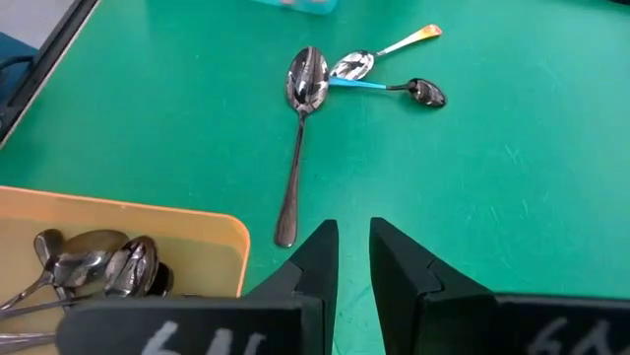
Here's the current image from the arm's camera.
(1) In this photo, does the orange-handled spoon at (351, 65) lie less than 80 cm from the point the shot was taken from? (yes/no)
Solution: yes
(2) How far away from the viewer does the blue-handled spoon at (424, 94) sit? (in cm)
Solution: 35.7 cm
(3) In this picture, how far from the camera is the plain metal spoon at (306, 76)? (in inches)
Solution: 12.5 in
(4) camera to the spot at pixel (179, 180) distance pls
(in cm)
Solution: 29.4 cm
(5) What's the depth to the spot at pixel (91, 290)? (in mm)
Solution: 244 mm
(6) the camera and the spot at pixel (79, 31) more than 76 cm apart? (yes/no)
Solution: no
